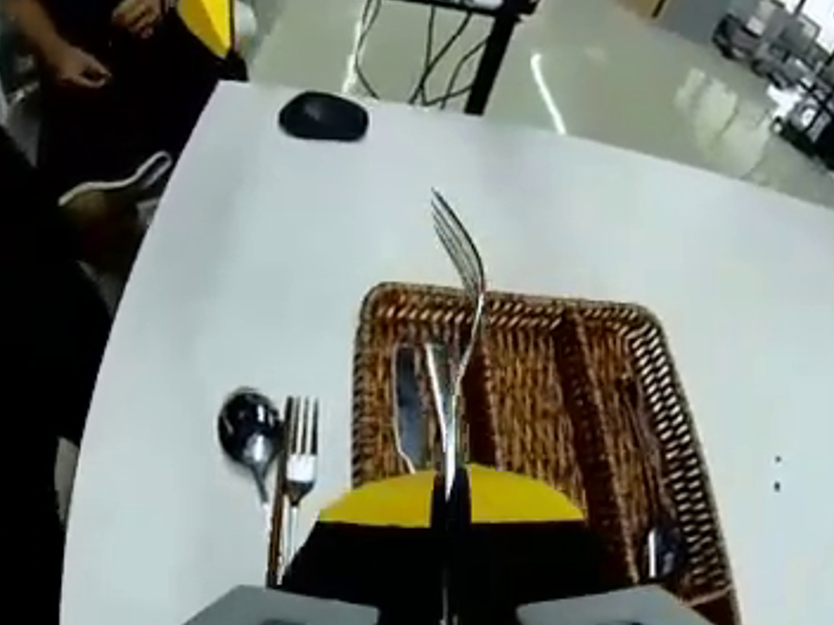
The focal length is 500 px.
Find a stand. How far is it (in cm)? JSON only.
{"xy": [503, 31], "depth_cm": 73.9}
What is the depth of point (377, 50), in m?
2.418
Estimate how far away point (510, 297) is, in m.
0.383
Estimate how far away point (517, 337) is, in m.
0.414
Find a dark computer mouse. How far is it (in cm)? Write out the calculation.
Location: (323, 117)
Endpoints: (280, 114), (368, 119)
Size in the image = √((368 - 280)² + (119 - 114)²) = 88 px
True size ≈ 9.8 cm
Depth = focal length · true size / size in the image = 500 · 9.8 / 88 = 55.7 cm
